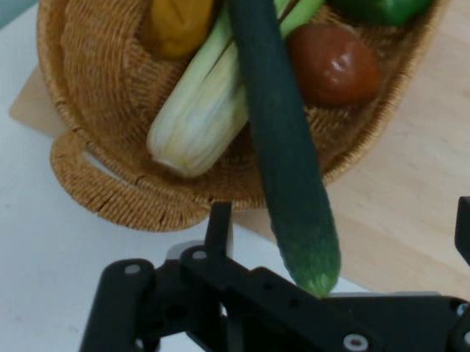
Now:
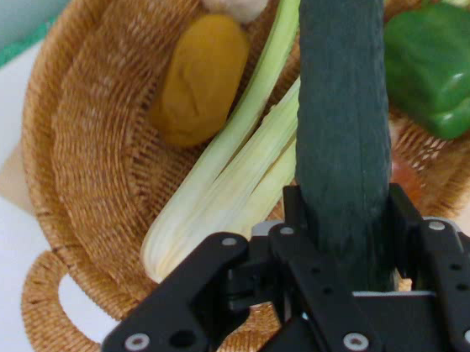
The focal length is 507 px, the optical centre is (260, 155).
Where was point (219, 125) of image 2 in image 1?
[201, 34]
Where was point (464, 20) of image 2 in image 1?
out of view
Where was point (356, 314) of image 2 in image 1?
on the gripper
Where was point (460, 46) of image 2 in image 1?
out of view
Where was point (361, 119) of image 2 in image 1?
out of view
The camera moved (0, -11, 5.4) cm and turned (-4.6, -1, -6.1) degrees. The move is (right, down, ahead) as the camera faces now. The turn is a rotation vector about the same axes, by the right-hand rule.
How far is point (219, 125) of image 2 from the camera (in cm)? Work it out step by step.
Same point in image 1: (201, 34)
Lens distortion: small
Without the rotation = (201, 34) rotated by (4.6, 1, 6.1) degrees = (224, -15)
Shift in y = -15 − 125 = -140 px
Pixels from centre = -15 − 155 = -170 px
Depth = (focal length × move down − pixels from centre × move ahead) / shift = (507 × (-11) − (-170) × 5.4) / (-140) = (-5577 − (-918)) / (-140) = -4659 / (-140) = 33.3 cm
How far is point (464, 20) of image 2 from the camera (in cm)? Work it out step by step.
Same point in image 1: out of view, so can't triangulate
Depth ≈ 32.1 cm
